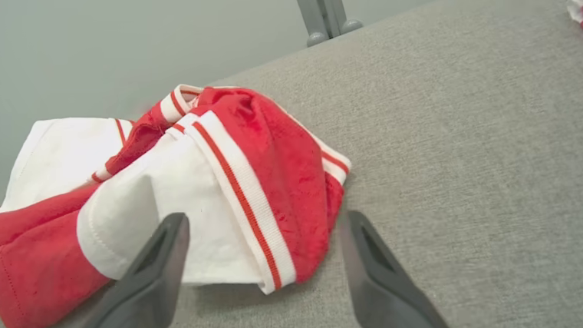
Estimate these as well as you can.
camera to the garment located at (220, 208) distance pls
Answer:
Estimated at 18.1 cm.
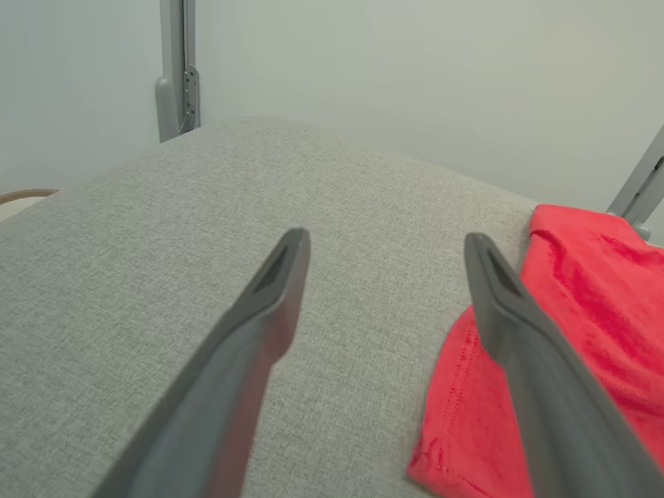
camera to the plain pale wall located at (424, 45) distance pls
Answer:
Estimated at 69.1 cm.
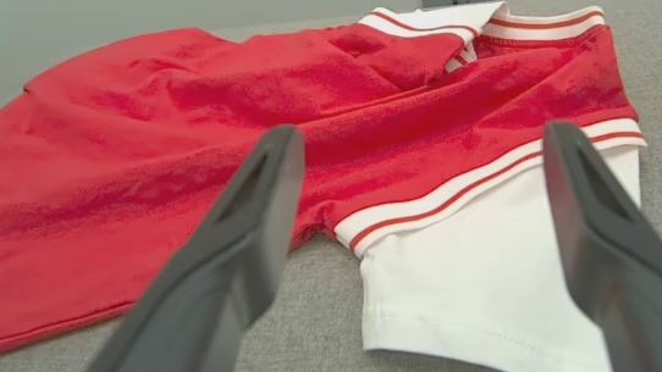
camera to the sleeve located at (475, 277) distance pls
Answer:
Estimated at 25.0 cm.
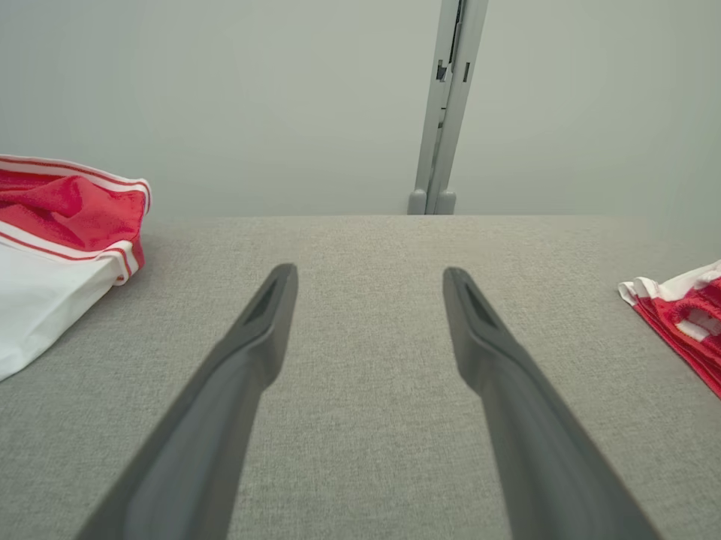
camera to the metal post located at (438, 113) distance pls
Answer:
Estimated at 72.2 cm.
